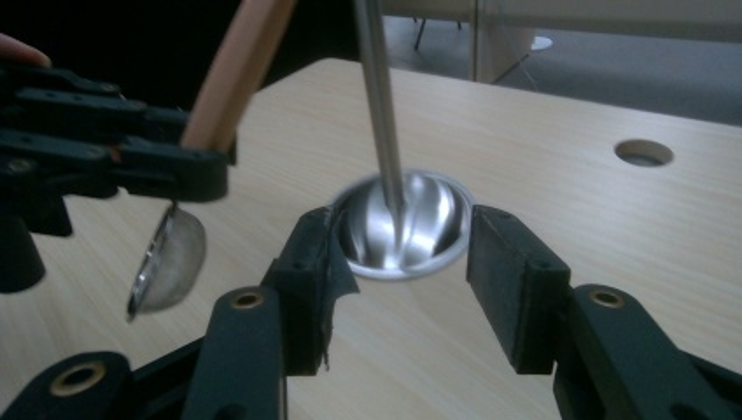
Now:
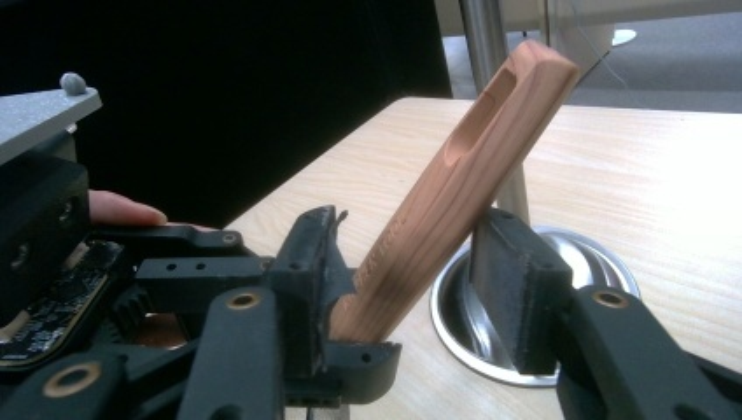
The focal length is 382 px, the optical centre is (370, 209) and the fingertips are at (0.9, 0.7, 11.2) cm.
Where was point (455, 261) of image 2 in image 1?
[348, 193]
